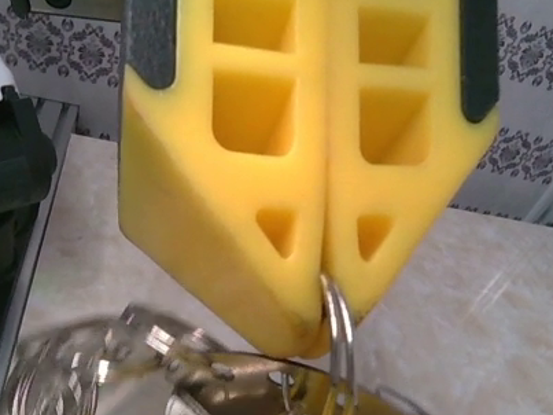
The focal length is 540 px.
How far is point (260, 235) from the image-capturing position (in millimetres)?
65

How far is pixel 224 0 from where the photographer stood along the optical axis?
0.229ft

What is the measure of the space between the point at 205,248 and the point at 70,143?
579 millimetres

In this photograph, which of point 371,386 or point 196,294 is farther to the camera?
point 371,386

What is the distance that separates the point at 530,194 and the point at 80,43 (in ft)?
2.275

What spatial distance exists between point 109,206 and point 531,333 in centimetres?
46.4

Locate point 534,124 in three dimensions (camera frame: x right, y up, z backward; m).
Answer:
(0.359, 0.114, -0.804)

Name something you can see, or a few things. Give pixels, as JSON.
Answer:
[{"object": "thin silvery metal keyring", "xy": [338, 320]}]

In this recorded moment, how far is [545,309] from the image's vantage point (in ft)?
2.100

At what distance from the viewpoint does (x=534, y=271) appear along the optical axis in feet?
2.322

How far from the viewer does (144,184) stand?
72 millimetres

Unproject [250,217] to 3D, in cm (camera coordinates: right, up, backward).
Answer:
(-0.3, -0.1, -6.5)

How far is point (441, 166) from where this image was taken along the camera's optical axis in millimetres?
74

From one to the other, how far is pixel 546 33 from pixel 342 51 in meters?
0.754

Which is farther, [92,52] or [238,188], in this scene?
[92,52]

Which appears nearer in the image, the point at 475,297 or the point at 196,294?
the point at 196,294

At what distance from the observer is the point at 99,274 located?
1.479 ft

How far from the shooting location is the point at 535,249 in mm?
759
